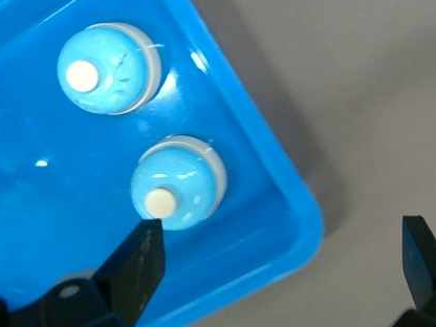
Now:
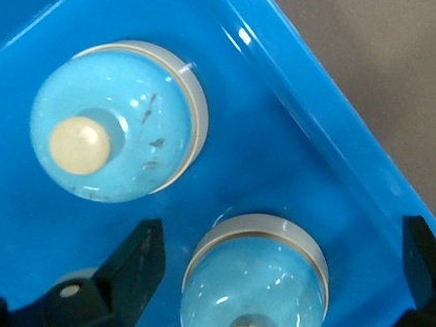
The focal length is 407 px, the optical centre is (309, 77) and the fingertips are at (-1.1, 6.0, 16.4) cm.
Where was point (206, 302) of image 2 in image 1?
[146, 175]
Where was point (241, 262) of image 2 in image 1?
[171, 158]
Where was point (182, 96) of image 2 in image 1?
[144, 58]
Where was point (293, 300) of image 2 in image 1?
[197, 185]
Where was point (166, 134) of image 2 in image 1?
[130, 76]
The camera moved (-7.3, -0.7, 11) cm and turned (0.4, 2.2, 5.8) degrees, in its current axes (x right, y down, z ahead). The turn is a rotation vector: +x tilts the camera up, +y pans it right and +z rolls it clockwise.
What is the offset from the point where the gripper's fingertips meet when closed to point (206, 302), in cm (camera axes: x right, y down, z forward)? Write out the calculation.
Same point in image 1: (146, 175)
Lens distortion: small
Without the rotation = (146, 175) rotated by (-0.4, -2.2, -5.8) degrees = (138, 197)
Shift in y = 197 - 302 = -105 px
Pixels from centre = 197 - 77 = 120 px
Depth = (focal length * move down - pixels from centre * move ahead) / shift = (407 * (-0.7) - 120 * 11) / (-105) = (-284.9 - 1320) / (-105) = -1604.9 / (-105) = 15.3 cm
Right of the camera = (x - centre x) * depth / focal length = (206 - 309) * 15.3 / 407 = -3.9 cm
Down from the camera = (y - centre y) * depth / focal length = (302 - 77) * 15.3 / 407 = 8.5 cm
Offset = (right, down, depth) - fingertips = (-3.9, 8.5, 15.3) - (-1.1, 6.0, 16.4) = (-2.8, 2.5, -1.1) cm
Between the fingers? no
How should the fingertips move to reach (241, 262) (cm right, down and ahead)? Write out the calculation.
Same point in image 1: (171, 158)
Lens distortion: small
Without the rotation = (171, 158) rotated by (-0.4, -2.2, -5.8) degrees = (162, 177)
Shift in y = 177 - 262 = -85 px
Pixels from centre = 177 - 77 = 100 px
Depth = (focal length * move down - pixels from centre * move ahead) / shift = (407 * (-0.7) - 100 * 11) / (-85) = (-284.9 - 1100) / (-85) = -1384.9 / (-85) = 16.3 cm
Right of the camera = (x - centre x) * depth / focal length = (241 - 309) * 16.3 / 407 = -2.7 cm
Down from the camera = (y - centre y) * depth / focal length = (262 - 77) * 16.3 / 407 = 7.4 cm
Offset = (right, down, depth) - fingertips = (-2.7, 7.4, 16.3) - (-1.1, 6.0, 16.4) = (-1.6, 1.4, -0.1) cm
Between the fingers? maybe
